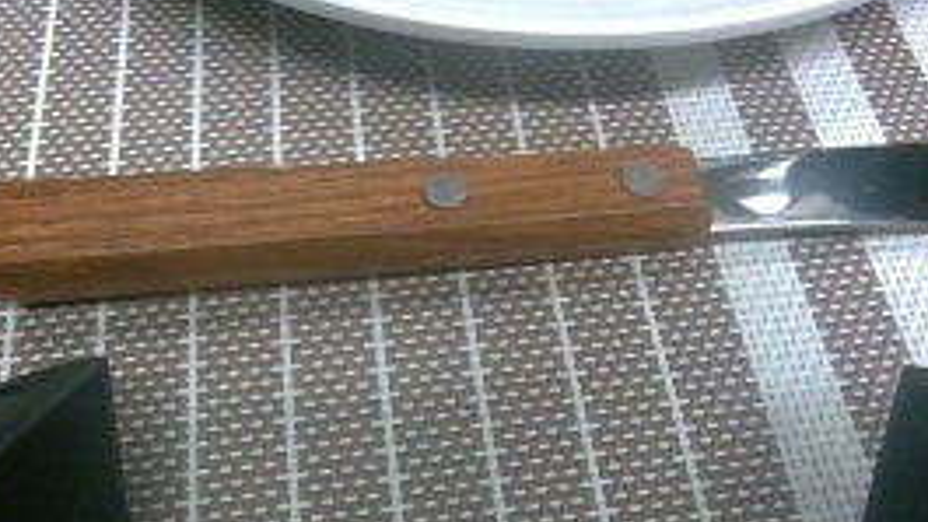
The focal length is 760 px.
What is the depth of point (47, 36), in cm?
13.0
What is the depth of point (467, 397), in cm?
10.2
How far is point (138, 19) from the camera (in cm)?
13.1
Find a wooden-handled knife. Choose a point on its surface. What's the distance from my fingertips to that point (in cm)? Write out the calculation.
Where the fingertips would meet: pixel (488, 415), depth: about 11.4 cm
Wooden-handled knife: pixel (225, 229), depth: about 10.0 cm
Forward = object depth - fingertip depth = 10.0 - 11.4 = -1.4 cm
Right of the fingertips: about -3.6 cm
Down from the fingertips: about -2.5 cm
Straight-line distance = sqrt(forward^2 + right^2 + down^2) = sqrt((-1.4)^2 + (-3.6)^2 + (-2.5)^2) = 4.6 cm
